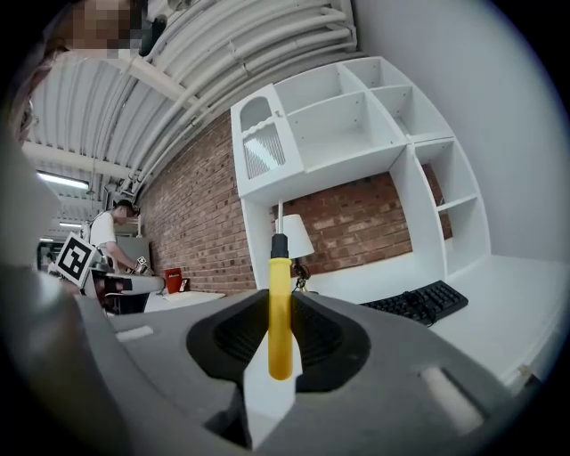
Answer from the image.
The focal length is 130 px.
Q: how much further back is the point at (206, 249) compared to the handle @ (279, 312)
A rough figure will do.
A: 97 cm.
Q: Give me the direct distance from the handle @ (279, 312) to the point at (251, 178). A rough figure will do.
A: 54 cm.
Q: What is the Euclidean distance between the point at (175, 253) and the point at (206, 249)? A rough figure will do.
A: 61 cm.
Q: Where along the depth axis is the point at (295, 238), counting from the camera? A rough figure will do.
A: 52 cm.
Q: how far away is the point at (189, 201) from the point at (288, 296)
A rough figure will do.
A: 151 cm.
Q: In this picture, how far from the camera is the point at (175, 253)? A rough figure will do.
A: 128 cm.
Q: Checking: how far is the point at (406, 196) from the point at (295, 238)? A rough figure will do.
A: 53 cm.
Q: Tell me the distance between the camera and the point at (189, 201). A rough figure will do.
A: 122 cm.
